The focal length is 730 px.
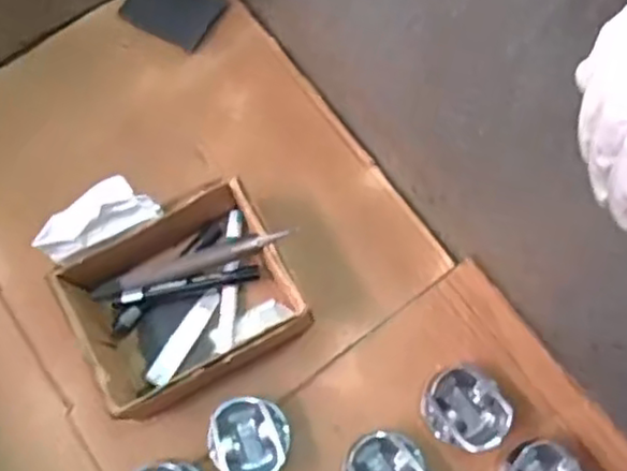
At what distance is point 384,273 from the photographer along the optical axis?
757 millimetres

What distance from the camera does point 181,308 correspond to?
72.3 centimetres

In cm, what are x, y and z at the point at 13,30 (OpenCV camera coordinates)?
(-31.8, -21.7, 76.5)

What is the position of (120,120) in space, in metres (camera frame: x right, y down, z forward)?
(-0.203, -0.121, 0.765)

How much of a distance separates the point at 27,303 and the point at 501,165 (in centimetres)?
50.2

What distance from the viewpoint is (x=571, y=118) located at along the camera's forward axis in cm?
42.0

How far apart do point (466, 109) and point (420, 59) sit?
5.1 centimetres

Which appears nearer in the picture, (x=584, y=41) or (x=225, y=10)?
(x=584, y=41)

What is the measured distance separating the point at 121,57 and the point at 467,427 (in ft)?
1.704

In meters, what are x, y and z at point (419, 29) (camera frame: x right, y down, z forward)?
(0.074, -0.145, 0.509)

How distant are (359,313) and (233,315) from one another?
12.8 cm

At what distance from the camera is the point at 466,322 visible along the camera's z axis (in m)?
0.742

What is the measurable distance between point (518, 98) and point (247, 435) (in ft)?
1.361

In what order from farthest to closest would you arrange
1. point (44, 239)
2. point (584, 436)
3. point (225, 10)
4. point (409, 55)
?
point (225, 10), point (584, 436), point (44, 239), point (409, 55)

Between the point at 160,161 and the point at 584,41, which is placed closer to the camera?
the point at 584,41

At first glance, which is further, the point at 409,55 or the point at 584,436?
the point at 584,436

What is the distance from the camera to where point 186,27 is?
81.2cm

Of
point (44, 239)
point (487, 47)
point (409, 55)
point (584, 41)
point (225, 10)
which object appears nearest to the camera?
point (584, 41)

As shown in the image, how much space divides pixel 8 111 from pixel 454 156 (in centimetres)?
47.2

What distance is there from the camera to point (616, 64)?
30.9 cm

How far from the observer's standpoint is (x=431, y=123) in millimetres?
586

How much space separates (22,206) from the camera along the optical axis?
75.3cm

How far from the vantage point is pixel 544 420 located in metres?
0.711
